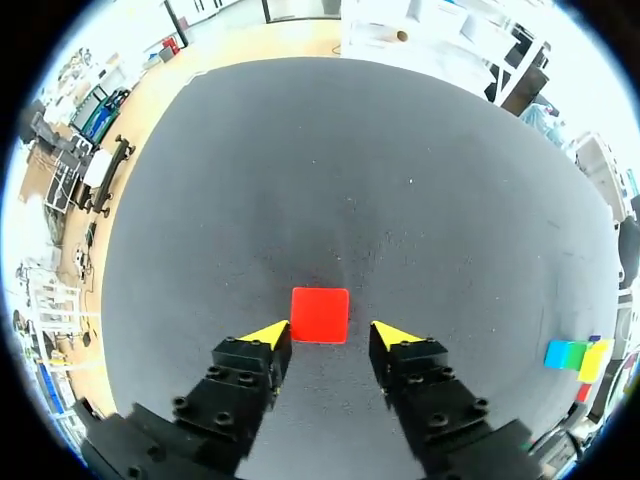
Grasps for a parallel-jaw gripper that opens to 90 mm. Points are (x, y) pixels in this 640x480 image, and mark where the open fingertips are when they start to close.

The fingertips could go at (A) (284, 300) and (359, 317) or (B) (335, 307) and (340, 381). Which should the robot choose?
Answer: A

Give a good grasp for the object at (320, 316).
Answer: [[278, 309], [362, 312]]

